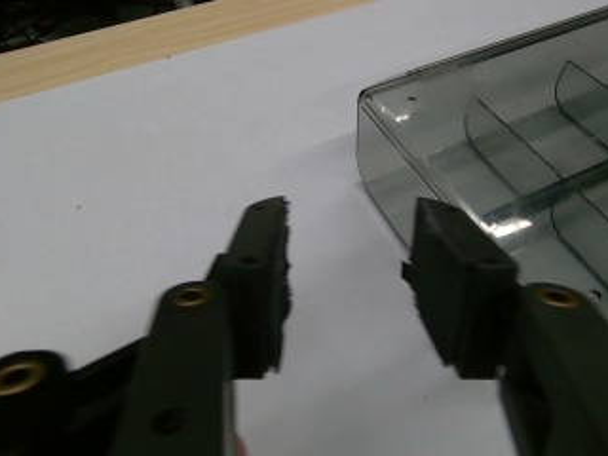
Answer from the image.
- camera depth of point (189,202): 198 mm
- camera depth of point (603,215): 177 mm
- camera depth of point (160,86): 250 mm
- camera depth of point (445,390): 143 mm
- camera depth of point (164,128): 228 mm
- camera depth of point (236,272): 78 mm
